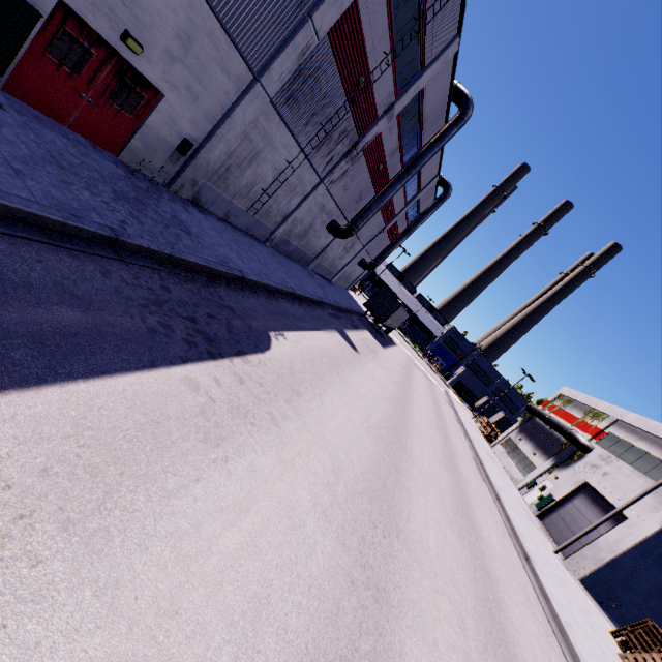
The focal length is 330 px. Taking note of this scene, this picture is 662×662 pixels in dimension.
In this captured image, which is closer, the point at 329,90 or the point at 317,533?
the point at 317,533

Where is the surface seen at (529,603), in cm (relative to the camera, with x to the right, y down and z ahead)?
(626, 861, 1045)

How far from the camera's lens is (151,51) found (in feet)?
28.5

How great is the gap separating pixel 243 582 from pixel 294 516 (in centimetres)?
146

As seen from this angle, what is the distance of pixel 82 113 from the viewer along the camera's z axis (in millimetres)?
8805

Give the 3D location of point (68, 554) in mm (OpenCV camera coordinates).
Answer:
(-2157, 1842, 2723)

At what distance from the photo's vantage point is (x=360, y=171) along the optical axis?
2150 centimetres

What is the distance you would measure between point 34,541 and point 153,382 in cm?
245

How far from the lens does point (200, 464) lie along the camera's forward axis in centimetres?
443

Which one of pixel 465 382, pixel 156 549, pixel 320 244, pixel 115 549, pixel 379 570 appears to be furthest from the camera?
pixel 465 382

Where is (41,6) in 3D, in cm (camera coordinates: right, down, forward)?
(-595, -667, 681)

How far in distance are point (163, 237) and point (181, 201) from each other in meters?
4.75

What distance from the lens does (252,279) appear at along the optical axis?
1212 cm

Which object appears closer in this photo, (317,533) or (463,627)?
(317,533)

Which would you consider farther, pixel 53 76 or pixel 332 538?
pixel 53 76

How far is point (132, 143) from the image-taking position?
10195 mm

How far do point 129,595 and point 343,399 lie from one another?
8442 mm

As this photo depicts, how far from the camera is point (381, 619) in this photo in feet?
16.2

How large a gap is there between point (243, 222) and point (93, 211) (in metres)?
11.0

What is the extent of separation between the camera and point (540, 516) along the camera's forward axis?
25172 millimetres

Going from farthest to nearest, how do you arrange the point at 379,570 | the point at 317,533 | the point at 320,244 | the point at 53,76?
the point at 320,244 → the point at 53,76 → the point at 379,570 → the point at 317,533

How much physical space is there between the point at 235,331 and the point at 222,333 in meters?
0.62

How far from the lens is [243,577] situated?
375 cm
